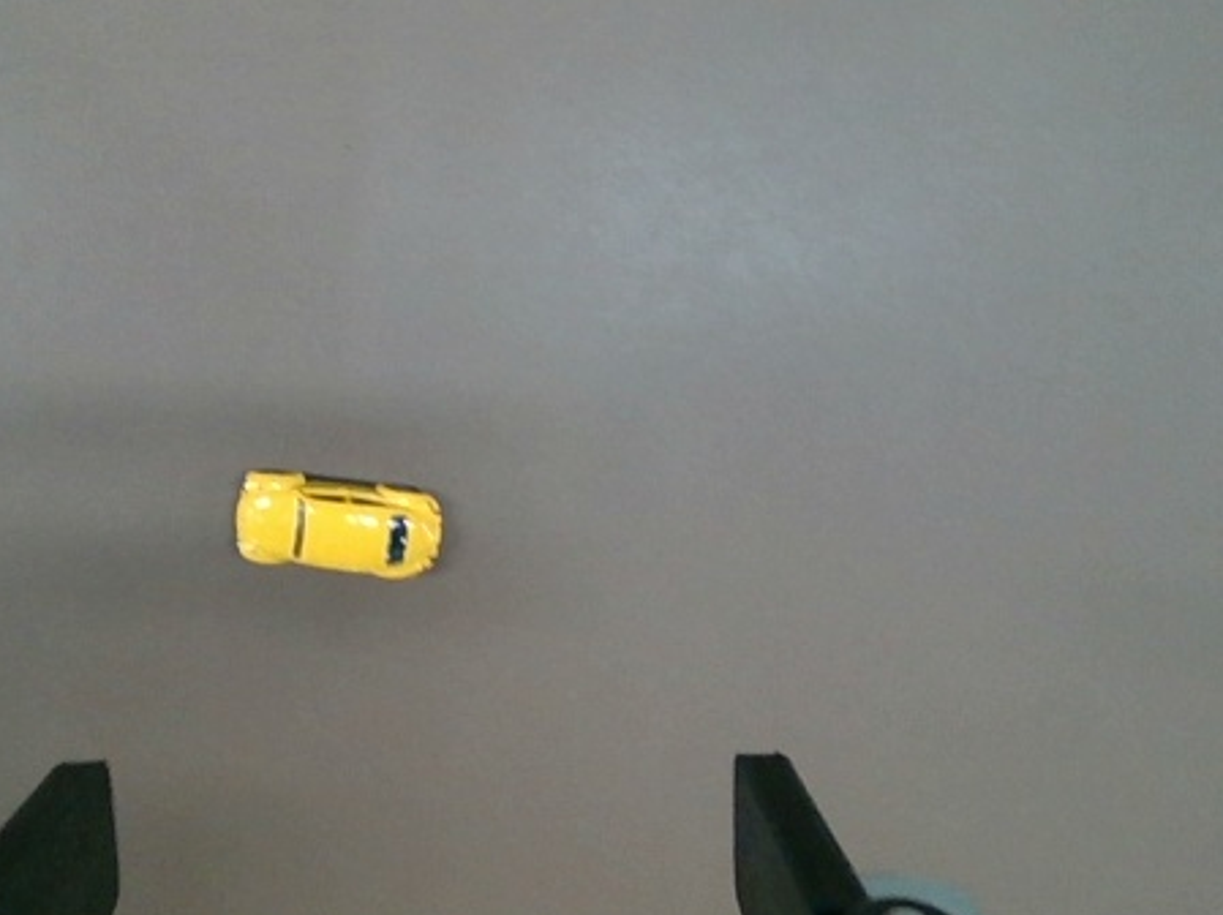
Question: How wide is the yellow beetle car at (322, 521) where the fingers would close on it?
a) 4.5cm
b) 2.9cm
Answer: a) 4.5cm

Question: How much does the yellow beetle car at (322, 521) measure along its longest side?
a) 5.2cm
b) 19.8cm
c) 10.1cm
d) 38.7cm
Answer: c) 10.1cm

